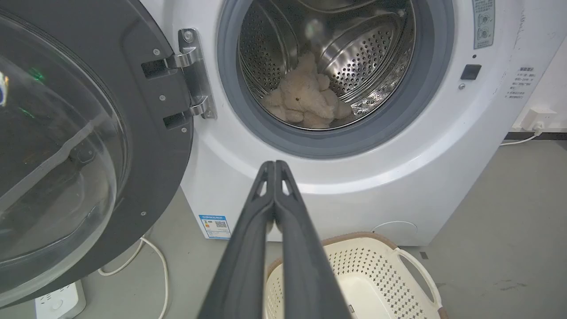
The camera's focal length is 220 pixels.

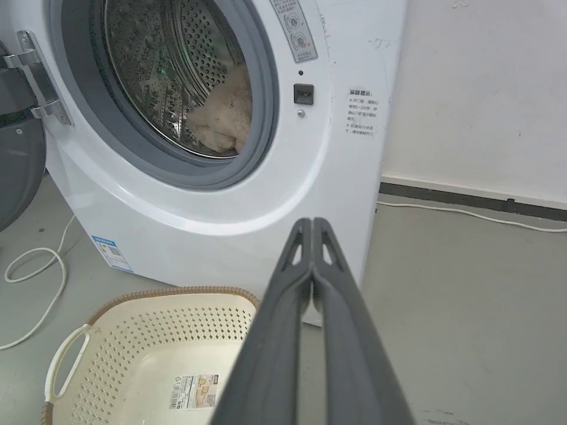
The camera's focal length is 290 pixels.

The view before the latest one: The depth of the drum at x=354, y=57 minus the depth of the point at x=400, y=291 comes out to 22.2 cm.
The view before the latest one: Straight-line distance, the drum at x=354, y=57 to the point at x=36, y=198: 76.1 cm.
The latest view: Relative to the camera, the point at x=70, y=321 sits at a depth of 66.9 cm.
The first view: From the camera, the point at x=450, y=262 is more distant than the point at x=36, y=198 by 28.3 cm.
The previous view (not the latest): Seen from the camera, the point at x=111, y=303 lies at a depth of 51.9 cm.
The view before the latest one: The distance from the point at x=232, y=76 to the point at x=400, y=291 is 53.2 cm.
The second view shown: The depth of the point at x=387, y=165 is 88.5 cm.
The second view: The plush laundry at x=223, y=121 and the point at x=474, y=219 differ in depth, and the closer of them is the plush laundry at x=223, y=121.
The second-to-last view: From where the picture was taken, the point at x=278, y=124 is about 46.7 cm away.
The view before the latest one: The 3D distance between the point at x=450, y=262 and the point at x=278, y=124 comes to 58.3 cm.
